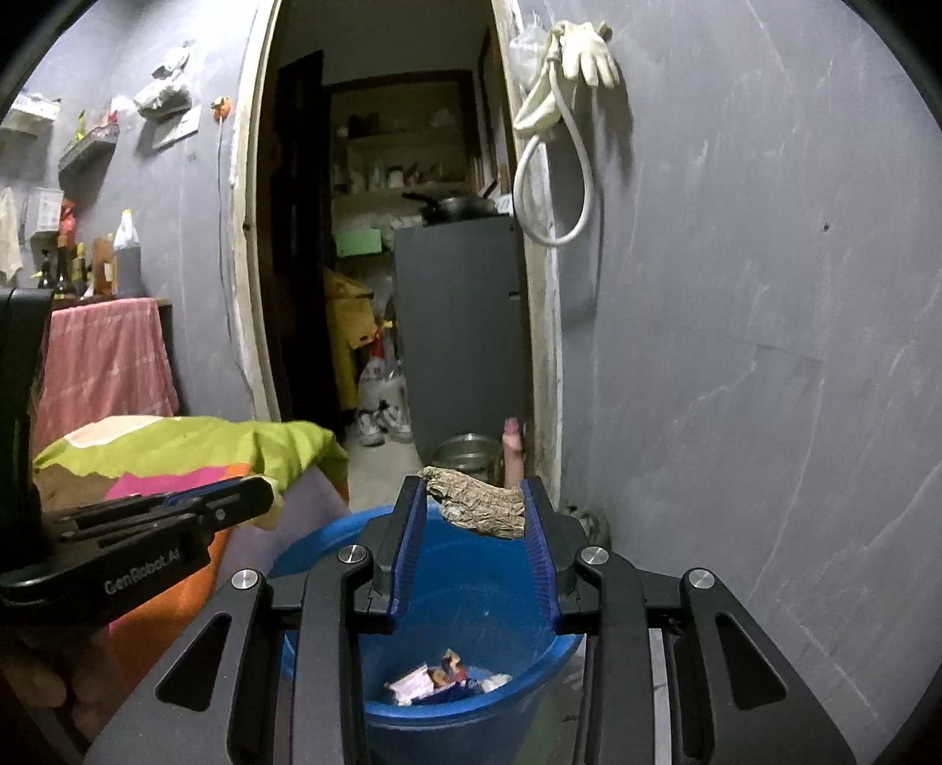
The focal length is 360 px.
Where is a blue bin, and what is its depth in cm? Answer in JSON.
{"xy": [472, 604], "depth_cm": 38.6}
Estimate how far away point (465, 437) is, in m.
1.169
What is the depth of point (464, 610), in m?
0.390
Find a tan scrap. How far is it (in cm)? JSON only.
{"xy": [476, 505], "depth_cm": 11.8}
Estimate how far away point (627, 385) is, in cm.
69.0
